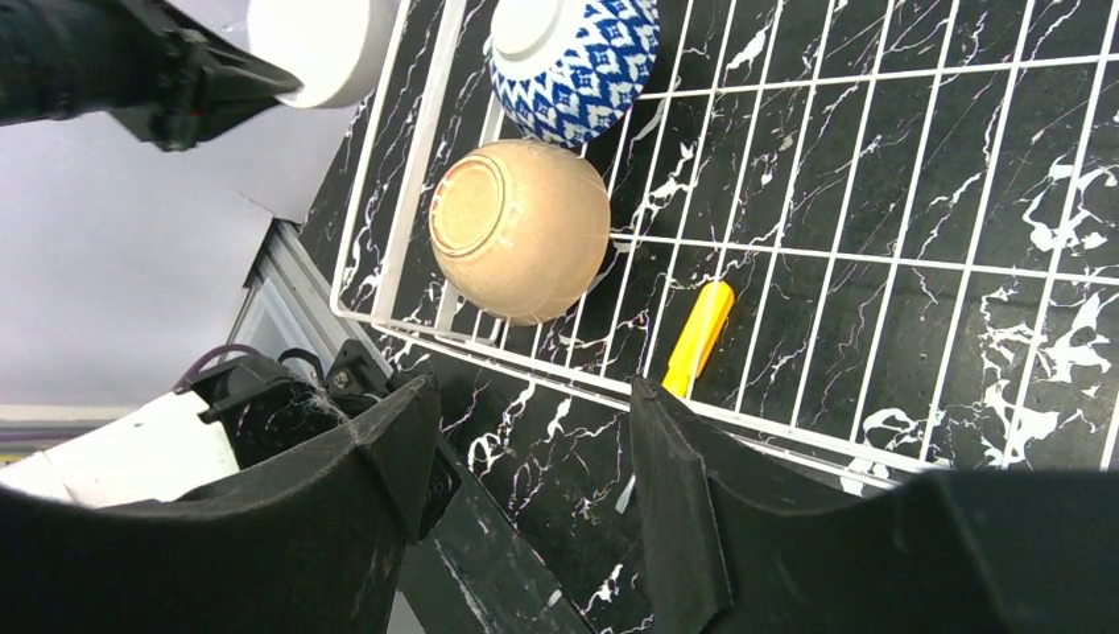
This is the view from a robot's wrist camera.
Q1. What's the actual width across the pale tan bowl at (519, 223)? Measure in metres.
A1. 0.10 m

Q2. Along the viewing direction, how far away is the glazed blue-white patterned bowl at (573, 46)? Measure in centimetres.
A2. 31 cm

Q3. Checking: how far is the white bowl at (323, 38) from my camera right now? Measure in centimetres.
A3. 38 cm

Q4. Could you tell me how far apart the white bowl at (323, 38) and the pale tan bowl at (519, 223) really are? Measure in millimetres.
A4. 211 mm

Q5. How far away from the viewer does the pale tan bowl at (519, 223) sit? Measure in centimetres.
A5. 30 cm

